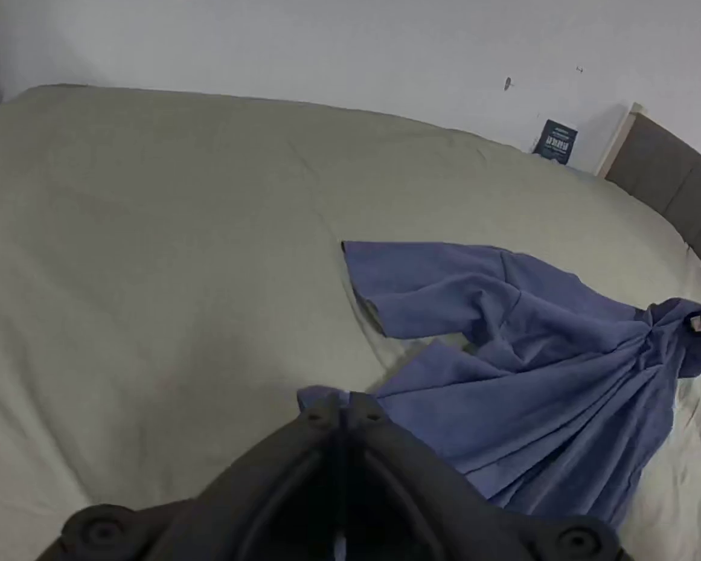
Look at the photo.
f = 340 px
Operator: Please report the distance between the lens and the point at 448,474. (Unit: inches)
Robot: Roughly 2.7 inches.
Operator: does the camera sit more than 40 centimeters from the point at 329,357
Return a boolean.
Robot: false
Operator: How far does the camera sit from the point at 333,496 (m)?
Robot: I'd say 0.084 meters.
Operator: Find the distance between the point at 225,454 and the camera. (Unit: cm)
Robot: Close to 19.9 centimeters.
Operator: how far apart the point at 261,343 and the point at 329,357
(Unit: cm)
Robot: I get 5.6 centimeters.
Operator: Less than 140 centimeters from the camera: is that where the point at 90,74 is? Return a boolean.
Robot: true
